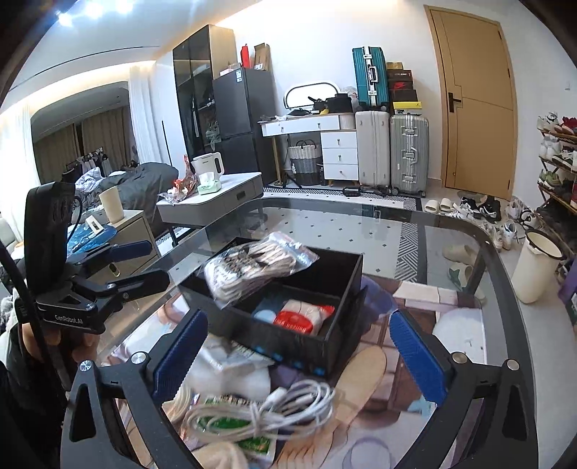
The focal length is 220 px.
Prompt: is there a red-and-white packet here
Response: Yes.

Prompt: Give the 3D distance separating the spot at pixel (x=414, y=97) and the spot at pixel (x=348, y=373). (in inches)
Response: 84 inches.

